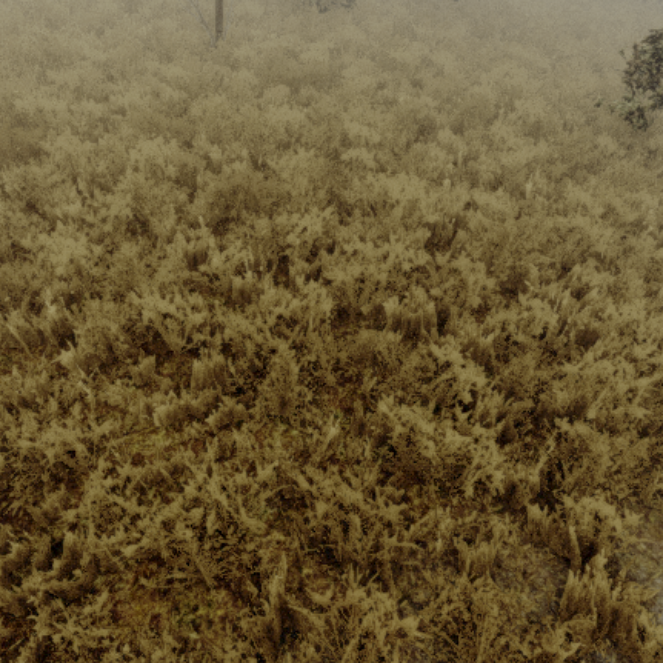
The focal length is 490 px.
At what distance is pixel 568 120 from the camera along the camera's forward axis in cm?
859

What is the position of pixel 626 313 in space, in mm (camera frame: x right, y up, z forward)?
(2685, 189, 4459)

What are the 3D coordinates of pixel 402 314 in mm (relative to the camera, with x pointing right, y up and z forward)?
(661, 181, 4591)

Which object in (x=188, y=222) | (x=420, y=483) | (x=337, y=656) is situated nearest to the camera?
(x=337, y=656)

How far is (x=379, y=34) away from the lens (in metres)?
10.8

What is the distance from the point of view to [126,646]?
275 centimetres

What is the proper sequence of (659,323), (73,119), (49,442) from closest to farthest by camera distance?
(49,442) → (659,323) → (73,119)

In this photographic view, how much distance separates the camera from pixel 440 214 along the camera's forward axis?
5545 mm

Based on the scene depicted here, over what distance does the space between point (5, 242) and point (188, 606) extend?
3514mm

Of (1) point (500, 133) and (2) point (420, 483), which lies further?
(1) point (500, 133)

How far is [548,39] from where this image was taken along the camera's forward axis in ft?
39.5

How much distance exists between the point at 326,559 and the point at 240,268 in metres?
2.78

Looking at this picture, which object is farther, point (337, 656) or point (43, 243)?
point (43, 243)

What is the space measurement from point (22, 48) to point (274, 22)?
568cm

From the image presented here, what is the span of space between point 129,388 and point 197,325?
30.4 inches

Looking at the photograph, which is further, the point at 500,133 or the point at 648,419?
the point at 500,133

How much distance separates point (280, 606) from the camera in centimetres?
291

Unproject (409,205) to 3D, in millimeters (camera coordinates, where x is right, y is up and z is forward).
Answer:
(909, 1481, 5558)

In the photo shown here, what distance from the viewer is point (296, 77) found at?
825cm

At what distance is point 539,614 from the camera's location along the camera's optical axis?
3.10 meters

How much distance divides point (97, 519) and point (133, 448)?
630 millimetres

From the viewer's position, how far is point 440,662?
2885 millimetres

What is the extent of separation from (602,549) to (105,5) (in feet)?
40.4
